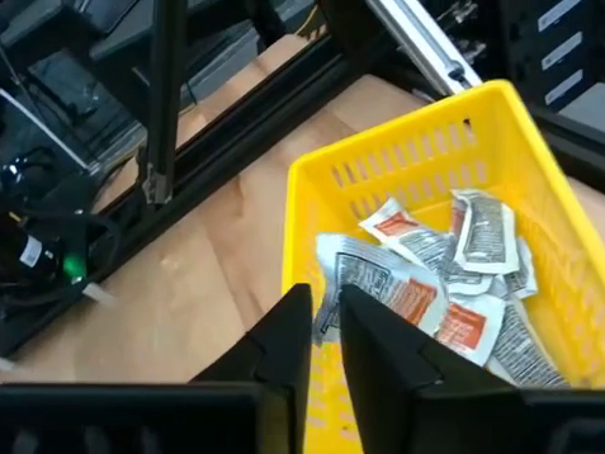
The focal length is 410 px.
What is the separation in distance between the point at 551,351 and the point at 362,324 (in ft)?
0.392

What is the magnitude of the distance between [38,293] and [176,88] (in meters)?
0.210

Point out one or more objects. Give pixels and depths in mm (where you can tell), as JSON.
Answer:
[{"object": "packet", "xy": [376, 270]}, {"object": "yellow bin", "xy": [439, 291], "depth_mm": 185}]

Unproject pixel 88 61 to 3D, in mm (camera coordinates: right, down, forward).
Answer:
(-364, -281, 684)

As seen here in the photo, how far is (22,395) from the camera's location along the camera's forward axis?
33 millimetres

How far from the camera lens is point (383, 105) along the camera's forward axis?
0.315m

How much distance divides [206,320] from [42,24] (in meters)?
0.641

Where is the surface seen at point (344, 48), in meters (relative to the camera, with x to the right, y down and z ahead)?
(0.034, -0.148, 0.342)

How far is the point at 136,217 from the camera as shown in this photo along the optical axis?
13.76 inches

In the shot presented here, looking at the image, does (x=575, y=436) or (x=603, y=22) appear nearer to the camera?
(x=575, y=436)

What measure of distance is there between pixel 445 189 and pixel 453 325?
78 mm

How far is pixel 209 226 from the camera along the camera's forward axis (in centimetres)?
33.0

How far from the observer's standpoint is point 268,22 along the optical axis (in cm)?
111.0

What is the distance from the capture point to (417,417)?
0.056 metres

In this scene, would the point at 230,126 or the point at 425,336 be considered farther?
the point at 230,126

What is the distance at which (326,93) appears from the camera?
1.142ft

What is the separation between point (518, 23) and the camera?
0.367 m

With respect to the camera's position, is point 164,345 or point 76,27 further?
point 76,27
